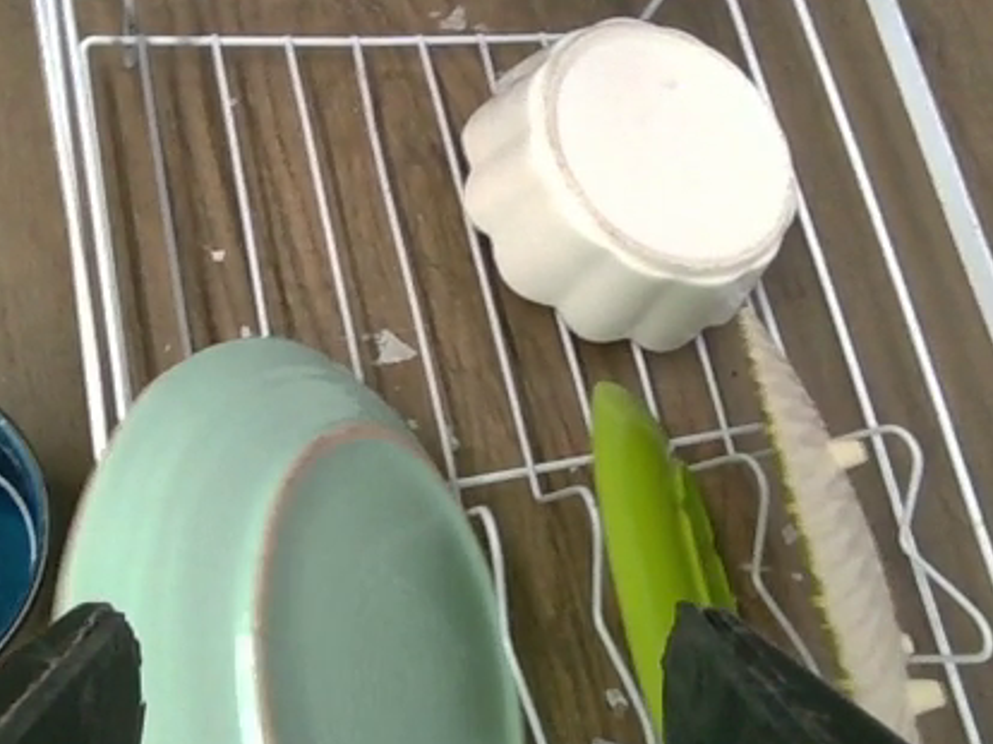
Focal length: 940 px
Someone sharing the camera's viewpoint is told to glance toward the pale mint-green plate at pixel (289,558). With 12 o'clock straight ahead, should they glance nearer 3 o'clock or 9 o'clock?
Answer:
9 o'clock
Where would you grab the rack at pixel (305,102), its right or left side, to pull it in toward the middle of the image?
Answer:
Right
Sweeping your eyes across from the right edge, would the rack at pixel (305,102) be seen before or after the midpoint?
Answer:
After
